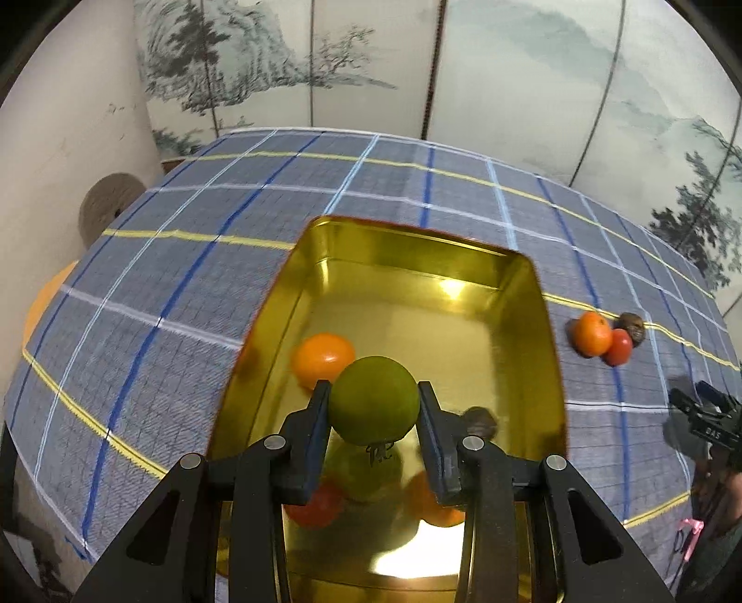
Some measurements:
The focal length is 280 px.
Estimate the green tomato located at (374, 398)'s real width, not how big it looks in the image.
3 centimeters
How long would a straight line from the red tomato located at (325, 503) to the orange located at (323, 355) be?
8 centimeters
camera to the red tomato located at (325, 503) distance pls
11 centimeters
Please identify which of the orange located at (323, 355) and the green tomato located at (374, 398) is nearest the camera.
The green tomato
